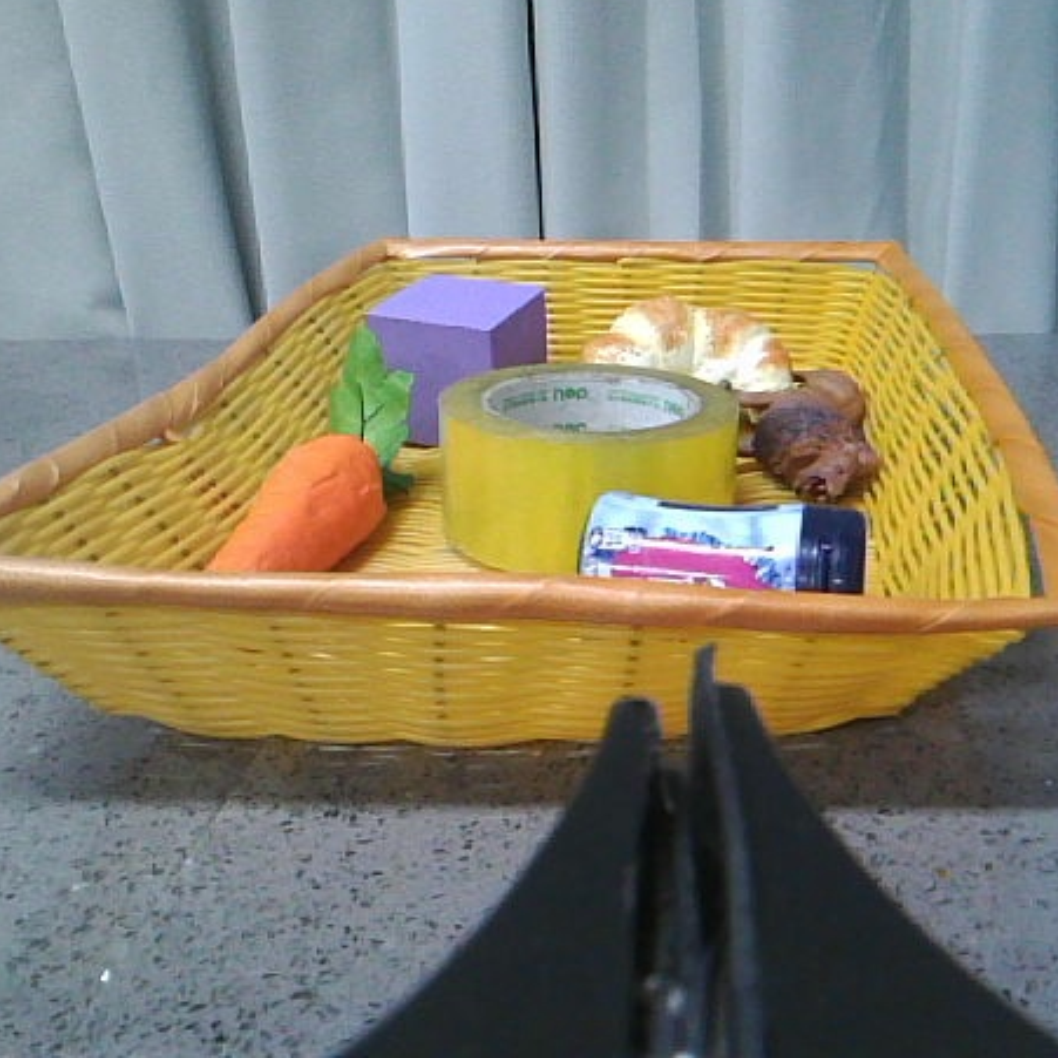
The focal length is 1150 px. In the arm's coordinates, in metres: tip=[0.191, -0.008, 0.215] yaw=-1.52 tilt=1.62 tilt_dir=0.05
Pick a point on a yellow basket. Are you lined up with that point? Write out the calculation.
Yellow basket: at (507, 639)
Where the gripper would land if lowered vertically: below the picture
Error right in the picture ≈ -0.042 m
Error up in the picture ≈ 0.139 m
Picture right, in the arm's axes = (cos(yaw), sin(yaw)) = (cos(-1.52), sin(-1.52)) = (0.051, -0.999)
Picture up, in the arm's axes = (-sin(yaw), cos(yaw)) = (0.999, 0.051)
Move = error right × picture right + error up × picture up = -0.042 × (0.051, -0.999) + 0.139 × (0.999, 0.051) = (0.137, 0.049) m
Target = tip + move = (0.191, -0.008) + (0.137, 0.049) = (0.328, 0.041) m
Distance to move = √(0.137² + 0.049²) = 0.145 m
Lined up (within 0.02 m)? 0.145 ≥ 0.02, so no
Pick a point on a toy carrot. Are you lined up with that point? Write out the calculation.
Toy carrot: at (306, 503)
Where the gripper would land if lowered vertically: below the picture
Error right in the picture ≈ -0.126 m
Error up in the picture ≈ 0.263 m
Picture right, in the arm's axes = (cos(yaw), sin(yaw)) = (cos(-1.52), sin(-1.52)) = (0.051, -0.999)
Picture up, in the arm's axes = (-sin(yaw), cos(yaw)) = (0.999, 0.051)
Move = error right × picture right + error up × picture up = -0.126 × (0.051, -0.999) + 0.263 × (0.999, 0.051) = (0.256, 0.139) m
Target = tip + move = (0.191, -0.008) + (0.256, 0.139) = (0.447, 0.131) m
Distance to move = √(0.256² + 0.139²) = 0.291 m
Lined up (within 0.02 m)? 0.291 ≥ 0.02, so no
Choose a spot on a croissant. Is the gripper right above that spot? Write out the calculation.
Croissant: at (693, 348)
Where the gripper would land if lowered vertically: below the picture
Error right in the picture ≈ 0.007 m
Error up in the picture ≈ 0.405 m
Picture right, in the arm's axes = (cos(yaw), sin(yaw)) = (cos(-1.52), sin(-1.52)) = (0.051, -0.999)
Picture up, in the arm's axes = (-sin(yaw), cos(yaw)) = (0.999, 0.051)
Move = error right × picture right + error up × picture up = 0.007 × (0.051, -0.999) + 0.405 × (0.999, 0.051) = (0.405, 0.014) m
Target = tip + move = (0.191, -0.008) + (0.405, 0.014) = (0.596, 0.006) m
Distance to move = √(0.405² + 0.014²) = 0.405 m
Lined up (within 0.02 m)? 0.405 ≥ 0.02, so no
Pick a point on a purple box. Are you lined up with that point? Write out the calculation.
Purple box: at (460, 343)
Where the gripper would land if lowered vertically: below the picture
Error right in the picture ≈ -0.092 m
Error up in the picture ≈ 0.379 m
Picture right, in the arm's axes = (cos(yaw), sin(yaw)) = (cos(-1.52), sin(-1.52)) = (0.051, -0.999)
Picture up, in the arm's axes = (-sin(yaw), cos(yaw)) = (0.999, 0.051)
Move = error right × picture right + error up × picture up = -0.092 × (0.051, -0.999) + 0.379 × (0.999, 0.051) = (0.374, 0.111) m
Target = tip + move = (0.191, -0.008) + (0.374, 0.111) = (0.565, 0.103) m
Distance to move = √(0.374² + 0.111²) = 0.390 m
Lined up (within 0.02 m)? 0.390 ≥ 0.02, so no
